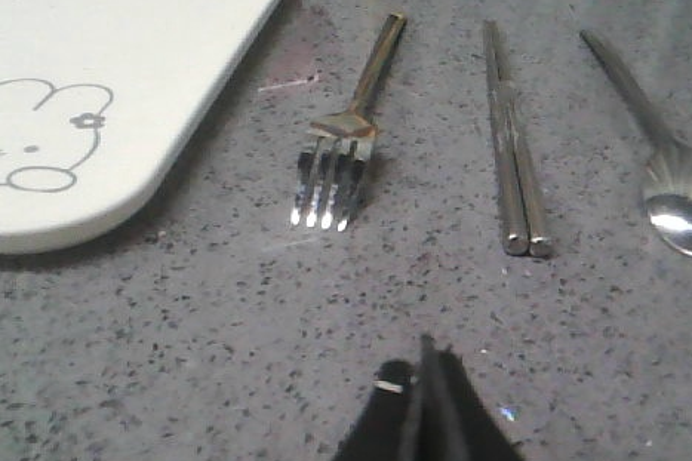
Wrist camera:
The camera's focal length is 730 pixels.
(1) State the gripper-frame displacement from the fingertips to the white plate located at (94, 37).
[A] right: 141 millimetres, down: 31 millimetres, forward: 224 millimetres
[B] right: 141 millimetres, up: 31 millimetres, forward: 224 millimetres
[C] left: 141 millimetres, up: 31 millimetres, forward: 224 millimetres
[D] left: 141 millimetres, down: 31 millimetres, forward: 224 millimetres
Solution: [C] left: 141 millimetres, up: 31 millimetres, forward: 224 millimetres
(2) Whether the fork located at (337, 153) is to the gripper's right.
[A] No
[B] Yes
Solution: [A] No
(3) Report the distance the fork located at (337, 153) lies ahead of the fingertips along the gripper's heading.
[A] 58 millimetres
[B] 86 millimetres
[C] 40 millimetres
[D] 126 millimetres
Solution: [D] 126 millimetres
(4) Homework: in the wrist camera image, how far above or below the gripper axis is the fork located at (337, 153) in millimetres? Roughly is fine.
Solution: Up: 8 millimetres.
